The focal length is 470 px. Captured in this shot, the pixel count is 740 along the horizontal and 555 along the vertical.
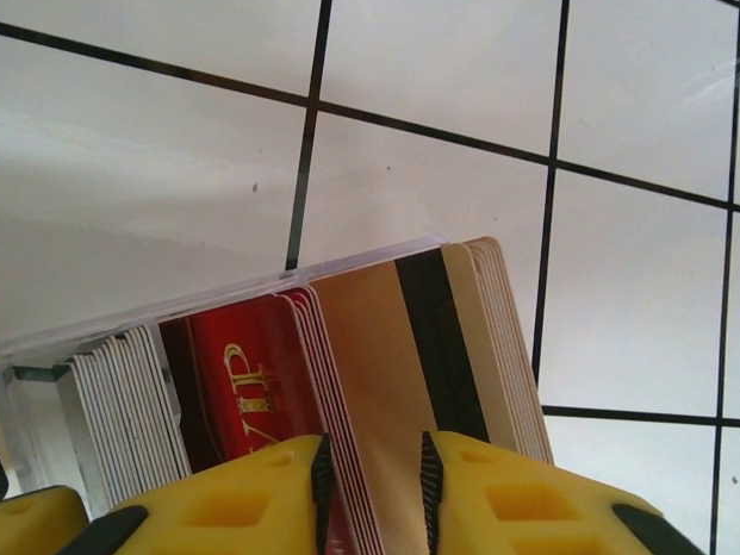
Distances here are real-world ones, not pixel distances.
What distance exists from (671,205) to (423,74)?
0.418 feet

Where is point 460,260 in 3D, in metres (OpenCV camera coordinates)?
(0.018, -0.003, 0.093)

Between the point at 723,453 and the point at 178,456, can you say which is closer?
the point at 178,456

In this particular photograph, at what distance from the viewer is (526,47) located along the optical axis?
193 millimetres

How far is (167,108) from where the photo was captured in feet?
0.496

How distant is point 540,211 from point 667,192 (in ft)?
0.226

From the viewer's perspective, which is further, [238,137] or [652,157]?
[652,157]

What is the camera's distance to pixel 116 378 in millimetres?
92

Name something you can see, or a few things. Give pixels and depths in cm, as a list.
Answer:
- tan-gold card (367,353): 10.2 cm

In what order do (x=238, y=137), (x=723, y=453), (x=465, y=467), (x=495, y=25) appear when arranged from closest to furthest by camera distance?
(x=465, y=467) < (x=238, y=137) < (x=495, y=25) < (x=723, y=453)

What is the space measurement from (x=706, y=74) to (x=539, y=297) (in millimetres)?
141

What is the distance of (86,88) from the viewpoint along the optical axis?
0.475ft

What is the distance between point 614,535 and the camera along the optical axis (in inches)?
2.21

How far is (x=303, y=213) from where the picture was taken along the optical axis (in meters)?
0.162

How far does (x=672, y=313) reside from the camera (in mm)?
207

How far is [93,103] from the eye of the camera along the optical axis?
0.145 metres

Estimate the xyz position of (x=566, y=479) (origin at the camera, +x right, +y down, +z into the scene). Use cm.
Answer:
(2.9, 3.0, 6.9)

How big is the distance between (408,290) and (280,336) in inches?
1.12
